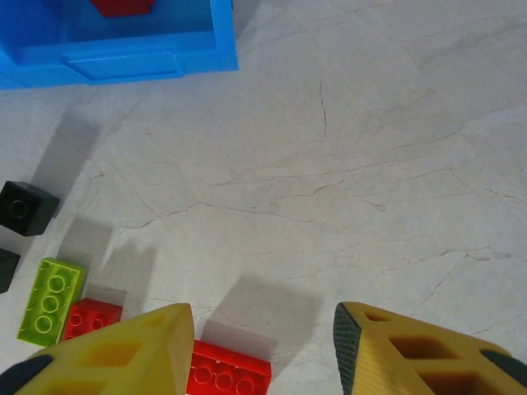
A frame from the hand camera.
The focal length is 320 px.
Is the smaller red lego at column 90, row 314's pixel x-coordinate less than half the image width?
Yes
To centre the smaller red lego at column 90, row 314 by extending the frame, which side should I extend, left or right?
Left
